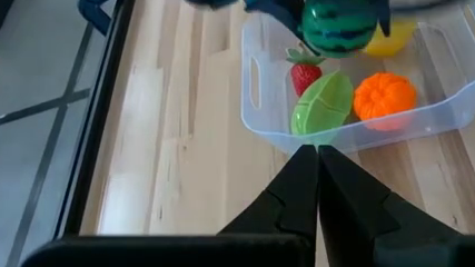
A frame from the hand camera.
Question: how much further does the gripper need to advance to be level with the tupperware at <266, 115>
Answer: 0.240 m

Question: how much further does the gripper need to advance to be level with the small toy watermelon at <339, 17>
Answer: 0.162 m

Question: how much further does the gripper need to advance to be level with the small red fruit at <306, 73>
Answer: 0.262 m

Question: To line the hand up with the small toy watermelon at <339, 17>, how far left or right, and how far up or down?
Answer: Right: 0.025 m / up: 0.025 m

